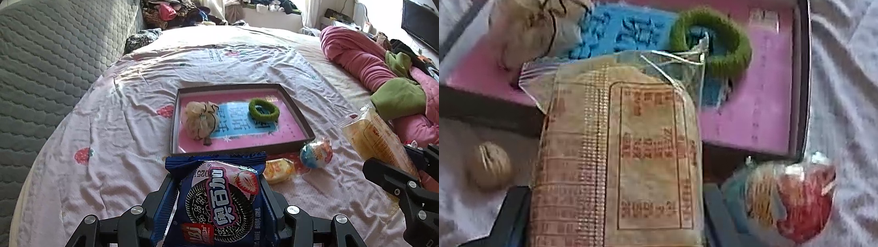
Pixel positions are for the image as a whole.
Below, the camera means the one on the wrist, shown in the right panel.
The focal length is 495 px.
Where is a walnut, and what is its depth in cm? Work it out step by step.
Pixel: (489, 166)
Opposite edges: (483, 143), (495, 190)
Span in pixels = √((495 - 483)² + (190 - 143)²) = 49 px
Actual span ≈ 3.5 cm
Depth = focal length × actual span / span in pixels = 495 × 3.5 / 49 = 35.4 cm
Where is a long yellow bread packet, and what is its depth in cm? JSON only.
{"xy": [621, 234], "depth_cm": 9.6}
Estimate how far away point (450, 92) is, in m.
0.377
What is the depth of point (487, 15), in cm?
47.3
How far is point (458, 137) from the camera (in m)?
0.377
